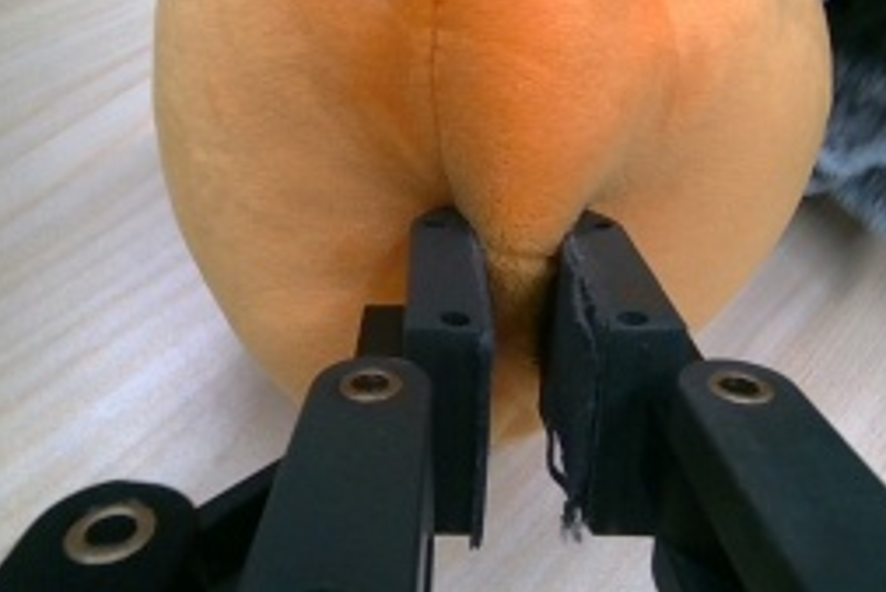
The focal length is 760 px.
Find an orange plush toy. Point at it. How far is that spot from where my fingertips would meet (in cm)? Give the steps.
Where the fingertips would meet: pixel (509, 282), depth ≈ 11.4 cm
Orange plush toy: pixel (492, 22), depth ≈ 8.2 cm
Forward = object depth − fingertip depth = 8.2 − 11.4 = -3.2 cm
Right of the fingertips ≈ -0.5 cm
Down from the fingertips ≈ -3.0 cm
Distance = √(forward² + right² + down²) = √((-3.2)² + (-0.5)² + (-3.0)²) = 4.4 cm
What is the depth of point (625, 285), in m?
0.083
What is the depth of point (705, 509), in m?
0.065
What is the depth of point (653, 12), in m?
0.087
